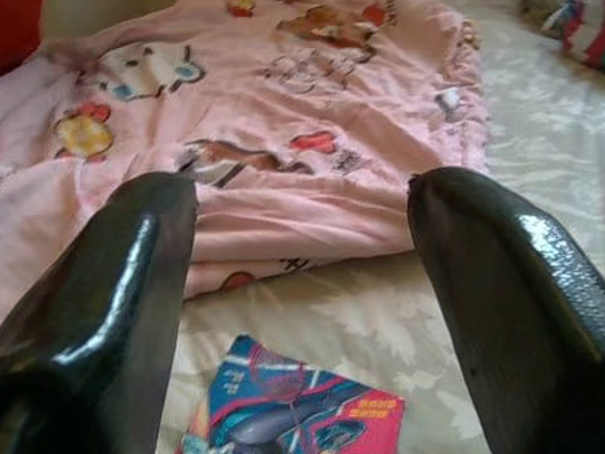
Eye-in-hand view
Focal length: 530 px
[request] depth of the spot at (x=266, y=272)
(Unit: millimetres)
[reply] Somewhere near 494 millimetres.
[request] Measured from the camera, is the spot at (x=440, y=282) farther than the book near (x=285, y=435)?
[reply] No.
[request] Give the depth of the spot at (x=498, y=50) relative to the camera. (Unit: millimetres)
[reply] Approximately 983 millimetres.
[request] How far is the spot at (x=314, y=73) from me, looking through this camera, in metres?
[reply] Maybe 0.808 metres.
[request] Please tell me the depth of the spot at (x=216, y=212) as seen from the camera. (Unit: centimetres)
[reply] About 50.1 centimetres from the camera.
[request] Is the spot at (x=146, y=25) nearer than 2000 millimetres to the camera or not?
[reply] Yes.
